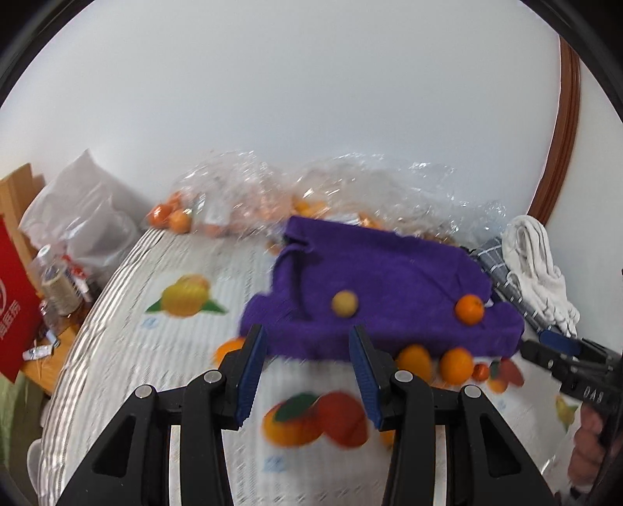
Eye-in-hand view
The Euclidean distance from the surface at <349, 230> to the surface at <382, 106> measures two hundred forty-two millimetres.
Looking through the camera, the surface at <407, 211> is about three hundred ninety-three millimetres away.
Of the surface at <349, 230> and the surface at <498, 176>, the one farther from the camera is the surface at <498, 176>.
From the lens, the surface at <266, 274> is about two hundred eighty-seven millimetres away.
The surface at <384, 147> sits three hundred eighty-nine millimetres from the camera.
The range from the camera to the surface at <382, 106> is three hundred thirty-nine millimetres.
